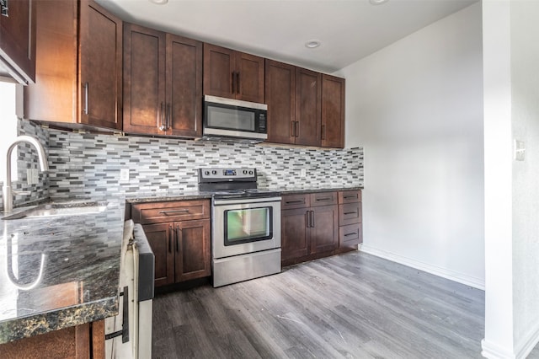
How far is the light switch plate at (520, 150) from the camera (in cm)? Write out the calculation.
Endpoints: (519, 140), (519, 161)
True span ≈ 12.4 cm
Span in pixels = 161 − 140 = 21 px
Focal length ≈ 260 px
Depth = focal length × true span ÷ span in pixels = 260 × 12.4 ÷ 21 = 153.5 cm
